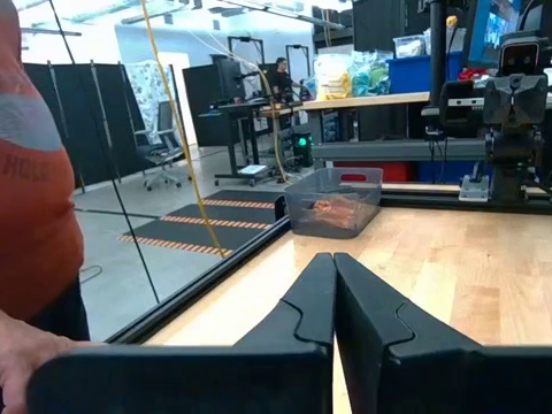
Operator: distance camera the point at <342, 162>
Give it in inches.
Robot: Close to 101.8 in.
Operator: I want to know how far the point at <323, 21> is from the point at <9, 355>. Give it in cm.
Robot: About 557.3 cm apart.
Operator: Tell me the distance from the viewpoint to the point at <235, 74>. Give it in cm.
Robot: Around 470.5 cm.
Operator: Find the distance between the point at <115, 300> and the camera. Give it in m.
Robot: It's about 2.319 m away.
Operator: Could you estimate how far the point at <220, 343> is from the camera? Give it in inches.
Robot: The camera is 15.8 in from the point at <220, 343>.
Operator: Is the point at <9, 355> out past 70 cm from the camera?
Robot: No.
